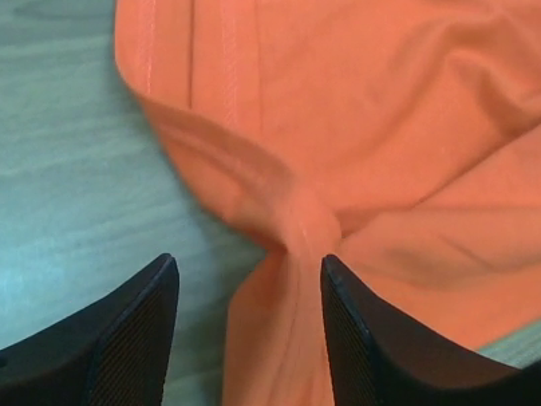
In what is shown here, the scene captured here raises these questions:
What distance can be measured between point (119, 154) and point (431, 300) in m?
0.150

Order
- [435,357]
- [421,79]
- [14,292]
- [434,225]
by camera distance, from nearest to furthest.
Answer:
[435,357]
[14,292]
[434,225]
[421,79]

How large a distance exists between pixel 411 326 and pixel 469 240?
0.141 meters

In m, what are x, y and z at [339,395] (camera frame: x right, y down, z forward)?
(0.015, 0.042, 0.114)

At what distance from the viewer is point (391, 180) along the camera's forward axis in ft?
0.806

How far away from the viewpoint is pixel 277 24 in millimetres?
244

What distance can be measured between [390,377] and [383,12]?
231mm

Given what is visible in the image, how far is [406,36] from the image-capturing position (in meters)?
0.263

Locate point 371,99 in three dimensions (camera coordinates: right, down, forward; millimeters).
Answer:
(48, -49, 251)

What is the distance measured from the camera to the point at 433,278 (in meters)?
0.231

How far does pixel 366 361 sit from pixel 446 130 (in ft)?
0.659

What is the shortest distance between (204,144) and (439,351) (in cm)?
14.6

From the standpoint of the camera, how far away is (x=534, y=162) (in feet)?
0.809

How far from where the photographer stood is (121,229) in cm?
20.9

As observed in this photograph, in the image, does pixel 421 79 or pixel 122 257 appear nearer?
pixel 122 257

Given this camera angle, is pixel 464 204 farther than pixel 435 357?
Yes

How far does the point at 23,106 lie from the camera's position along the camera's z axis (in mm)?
207

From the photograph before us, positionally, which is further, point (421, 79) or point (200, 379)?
point (421, 79)

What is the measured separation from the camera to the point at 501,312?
0.247m

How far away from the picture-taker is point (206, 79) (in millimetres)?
229

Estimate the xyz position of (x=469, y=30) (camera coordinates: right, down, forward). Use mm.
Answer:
(104, -91, 273)

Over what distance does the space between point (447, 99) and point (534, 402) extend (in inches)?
9.70

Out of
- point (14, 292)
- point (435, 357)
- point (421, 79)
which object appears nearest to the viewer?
point (435, 357)
